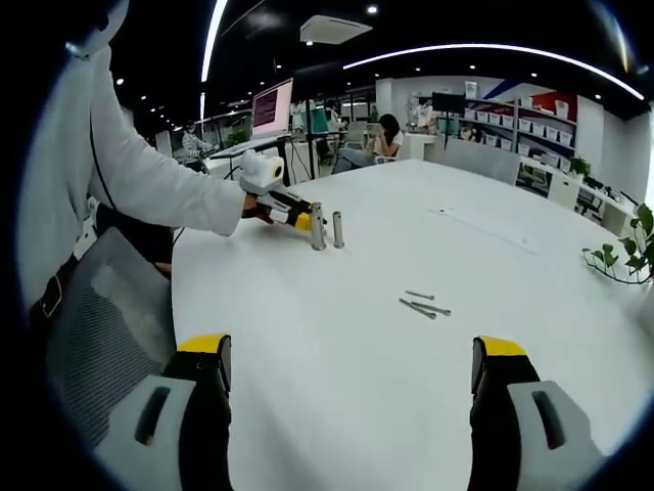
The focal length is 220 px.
Which is closest to the camera between the spot at pixel [370, 159] and the spot at pixel [385, 387]?

the spot at pixel [385, 387]

Give the depth of the spot at pixel [171, 316] relative to the camera.

26.0 centimetres

From where this photo was taken, how far away is the spot at pixel [320, 258]?

35.0 centimetres

What distance separates the spot at pixel [445, 369] from the camera?

17.1 centimetres

Estimate how far from the lens the spot at pixel [199, 284] is.

30.2 centimetres

Depth to the spot at pixel [380, 390], please.

16.4 centimetres

Between the spot at pixel [380, 390] and the spot at pixel [199, 284], how far is it?

31.4 centimetres

If I drew a straight line from the spot at pixel [385, 387] to the spot at pixel [320, 258], how long would it be?

22.8 centimetres

